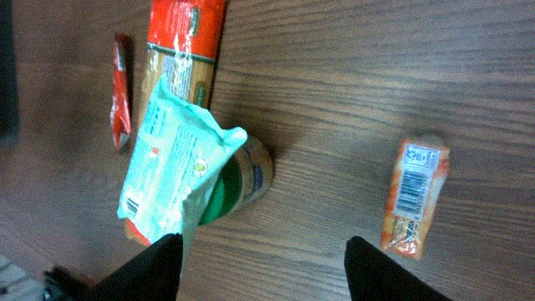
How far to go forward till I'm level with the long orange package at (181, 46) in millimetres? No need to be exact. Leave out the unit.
201
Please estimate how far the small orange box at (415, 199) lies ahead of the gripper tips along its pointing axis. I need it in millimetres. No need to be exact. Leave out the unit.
64
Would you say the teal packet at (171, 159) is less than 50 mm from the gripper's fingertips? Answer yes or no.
No.
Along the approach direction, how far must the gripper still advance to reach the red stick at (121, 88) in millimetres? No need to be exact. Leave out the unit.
259
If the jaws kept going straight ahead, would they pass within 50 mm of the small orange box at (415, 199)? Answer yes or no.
No.
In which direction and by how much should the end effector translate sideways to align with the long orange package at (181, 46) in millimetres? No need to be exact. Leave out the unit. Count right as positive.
-80
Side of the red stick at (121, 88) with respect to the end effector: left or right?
left
